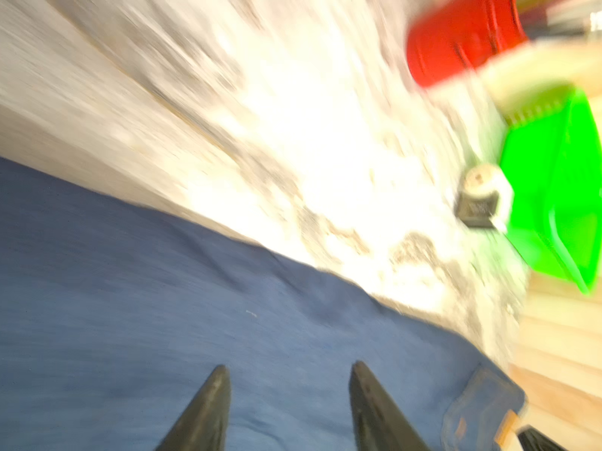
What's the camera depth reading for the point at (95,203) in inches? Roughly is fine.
~7 inches
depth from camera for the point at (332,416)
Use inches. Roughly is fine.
~11 inches
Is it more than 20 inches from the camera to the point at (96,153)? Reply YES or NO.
NO
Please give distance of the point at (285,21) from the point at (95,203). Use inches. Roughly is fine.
~9 inches
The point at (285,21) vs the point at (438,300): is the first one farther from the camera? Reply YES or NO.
NO
